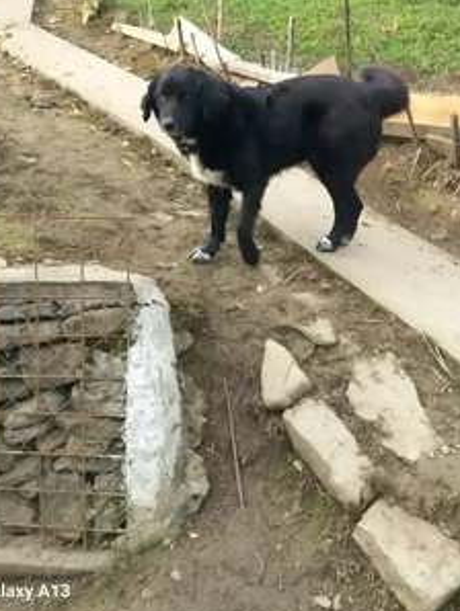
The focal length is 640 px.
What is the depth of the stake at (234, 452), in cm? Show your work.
Edges: (225, 379), (242, 510)
Physical size ≈ 35.9 cm
Size in the image = √((242 - 225)² + (510 - 379)²) = 132 px
Distance from the camera = focal length × physical size / size in the image = 640 × 35.9 / 132 = 174.1 cm
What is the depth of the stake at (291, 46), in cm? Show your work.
Edges: (292, 15), (288, 71)
Physical size ≈ 36.1 cm
Size in the image = √((292 - 288)² + (71 - 15)²) = 56 px
Distance from the camera = focal length × physical size / size in the image = 640 × 36.1 / 56 = 412.6 cm
